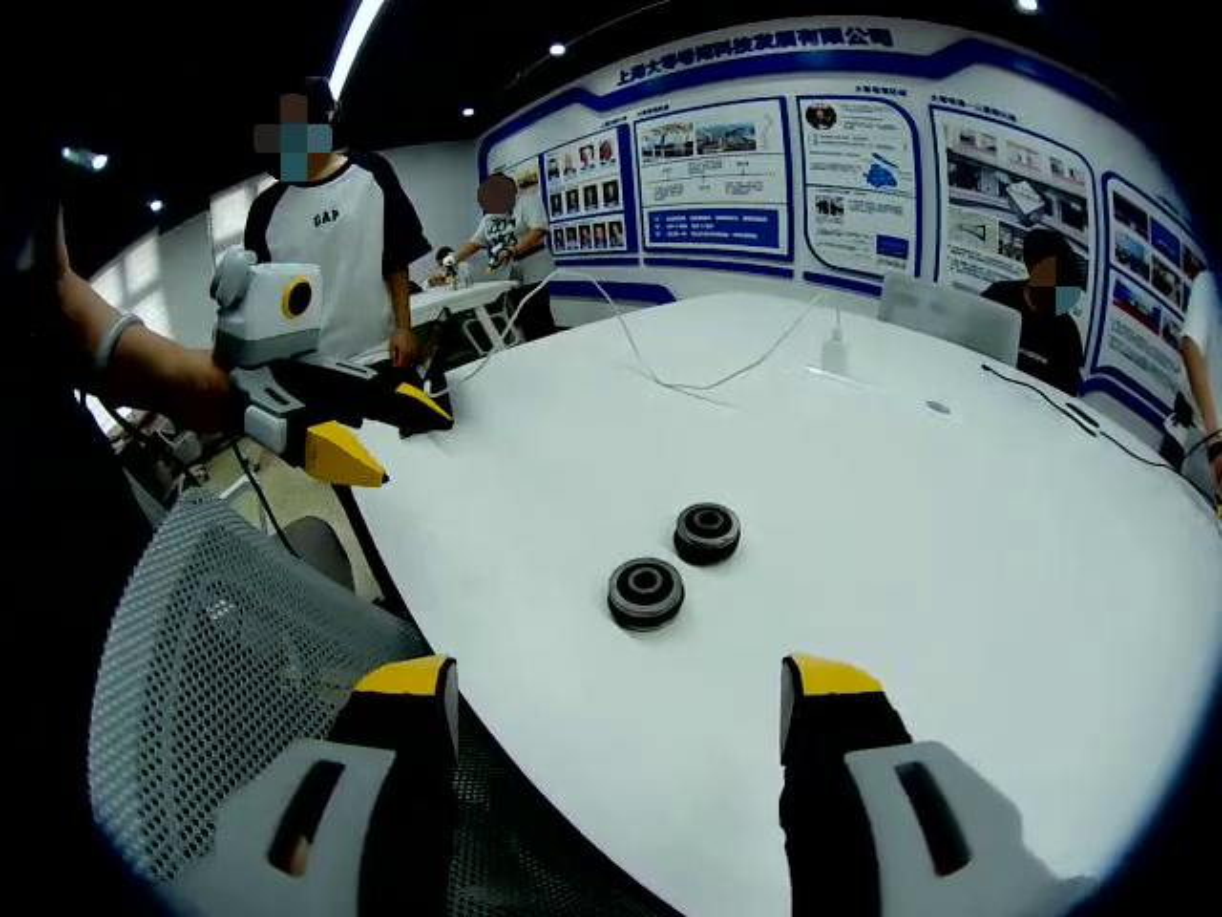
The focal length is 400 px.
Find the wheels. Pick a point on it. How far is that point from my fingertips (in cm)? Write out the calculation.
Where the fingertips would meet: pixel (630, 656), depth: about 12.5 cm
Wheels: pixel (648, 595), depth: about 20.7 cm
Forward = object depth - fingertip depth = 20.7 - 12.5 = 8.2 cm
Right of the fingertips: about 1.2 cm
Down from the fingertips: about 0.4 cm
Distance = sqrt(forward^2 + right^2 + down^2) = sqrt(8.2^2 + 1.2^2 + 0.4^2) = 8.3 cm
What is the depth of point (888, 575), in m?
0.218
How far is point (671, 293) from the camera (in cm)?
268.2
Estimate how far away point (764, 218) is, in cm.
189.0
